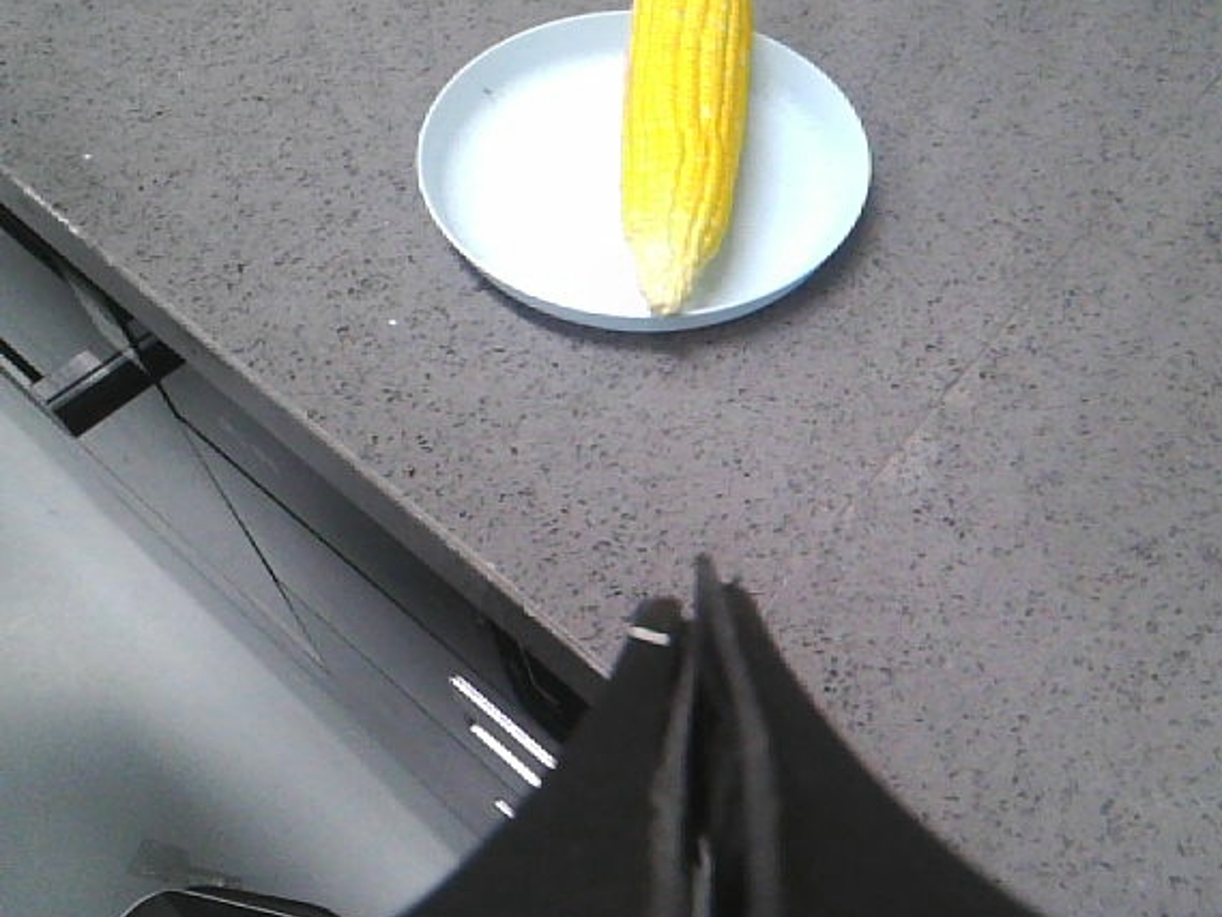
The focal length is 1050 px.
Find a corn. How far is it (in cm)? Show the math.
Position in the image: (690, 18)
Edges: (624, 126), (742, 137)
Size in pixels = √((742 − 624)² + (137 − 126)²) = 119 px
Actual size ≈ 4.5 cm
Distance from the camera = focal length × actual size ÷ size in pixels = 1050 × 4.5 ÷ 119 = 39.7 cm
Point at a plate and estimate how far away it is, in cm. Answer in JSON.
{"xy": [518, 162], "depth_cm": 44.2}
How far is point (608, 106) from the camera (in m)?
0.467
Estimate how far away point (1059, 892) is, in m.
0.289
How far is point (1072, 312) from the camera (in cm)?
41.4
